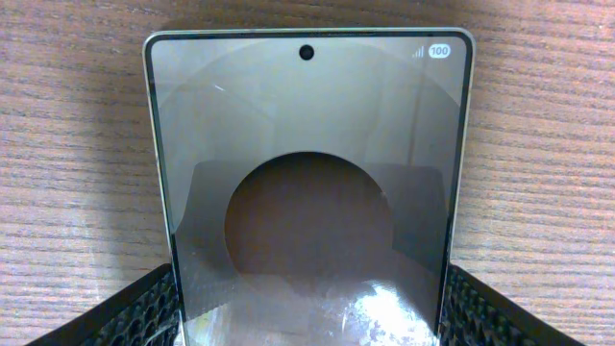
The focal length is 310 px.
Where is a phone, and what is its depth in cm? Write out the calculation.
Position in the image: (310, 116)
Edges: (160, 186), (457, 186)
Size in the image = 457 - 160 = 297 px
Actual size ≈ 8.3 cm
Distance from the camera = focal length · actual size / size in the image = 310 · 8.3 / 297 = 8.7 cm
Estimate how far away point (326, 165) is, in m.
0.085
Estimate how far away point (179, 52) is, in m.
0.077
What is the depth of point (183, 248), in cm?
9.0
